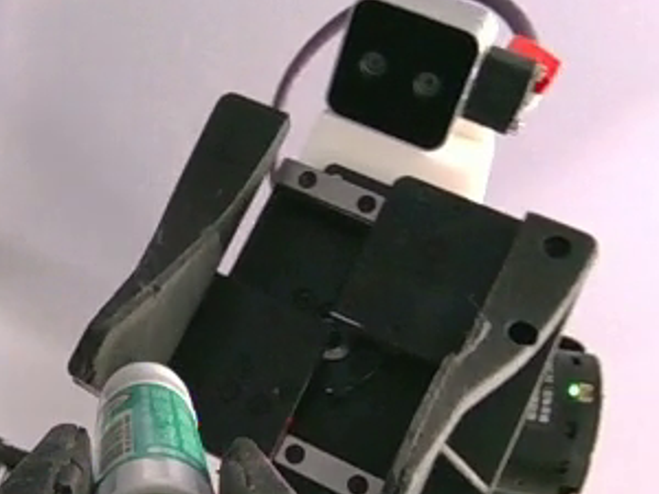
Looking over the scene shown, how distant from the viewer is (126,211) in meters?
0.84

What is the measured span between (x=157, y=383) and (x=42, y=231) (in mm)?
713

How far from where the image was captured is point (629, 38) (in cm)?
77.5

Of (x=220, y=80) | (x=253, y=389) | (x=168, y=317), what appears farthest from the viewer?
(x=220, y=80)

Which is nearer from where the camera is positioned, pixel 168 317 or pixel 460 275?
pixel 168 317

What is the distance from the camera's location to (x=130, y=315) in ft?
0.68

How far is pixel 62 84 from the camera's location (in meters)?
0.80

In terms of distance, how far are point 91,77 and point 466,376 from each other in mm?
642

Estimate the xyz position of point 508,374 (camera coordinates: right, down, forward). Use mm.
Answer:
(43, 32, 244)

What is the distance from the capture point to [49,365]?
2.936 feet

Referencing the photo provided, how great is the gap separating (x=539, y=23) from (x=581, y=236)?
535 mm

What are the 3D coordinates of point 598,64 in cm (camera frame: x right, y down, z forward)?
(20.0, -13.7, 78.1)

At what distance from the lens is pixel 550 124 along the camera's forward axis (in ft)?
2.61

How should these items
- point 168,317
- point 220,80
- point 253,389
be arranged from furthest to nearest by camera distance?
point 220,80 → point 253,389 → point 168,317

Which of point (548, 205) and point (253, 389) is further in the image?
point (548, 205)

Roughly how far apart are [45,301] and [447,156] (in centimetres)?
63.8

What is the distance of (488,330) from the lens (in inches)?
9.81

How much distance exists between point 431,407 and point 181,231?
3.05 inches

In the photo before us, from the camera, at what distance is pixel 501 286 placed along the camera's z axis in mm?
263

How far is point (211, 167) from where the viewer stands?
0.27m

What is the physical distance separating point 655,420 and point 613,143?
0.24 metres

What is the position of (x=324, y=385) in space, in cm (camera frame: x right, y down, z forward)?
(-0.2, 4.1, 28.4)
